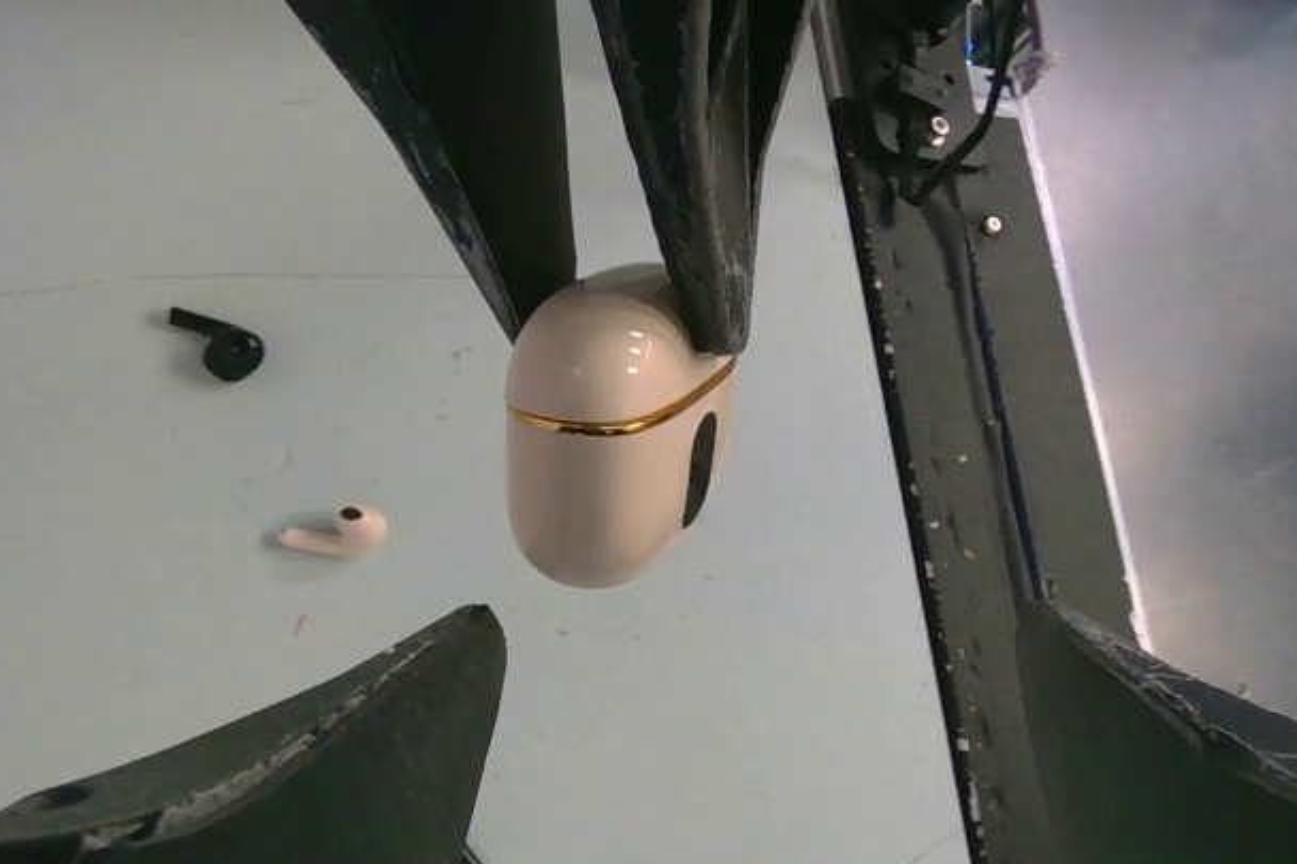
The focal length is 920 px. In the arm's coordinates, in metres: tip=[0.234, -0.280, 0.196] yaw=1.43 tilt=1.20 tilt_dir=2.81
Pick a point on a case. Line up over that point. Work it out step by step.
Case: pixel (604, 449)
Spot straight below the gripper: (522, 712)
Gap right in the picture ≈ -0.033 m, ignoring height (the point only appears right of the landing spot because of the viewpoint)
Gap up in the picture ≈ 0.018 m
Picture right, in the arm's axes = (cos(yaw), sin(yaw)) = (cos(1.43), sin(1.43)) = (0.140, 0.990)
Picture up, in the arm's axes = (-sin(yaw), cos(yaw)) = (-0.990, 0.140)
Move = gap right × picture right + gap up × picture up = -0.033 × (0.140, 0.990) + 0.018 × (-0.990, 0.140) = (-0.022, -0.030) m
New position = tip + move = (0.234, -0.280) + (-0.022, -0.030) = (0.212, -0.310) m
Distance to move = √((-0.022)² + (-0.030)²) = 0.037 m
Lined up already (within 0.02 m)? 0.037 ≥ 0.02, so no
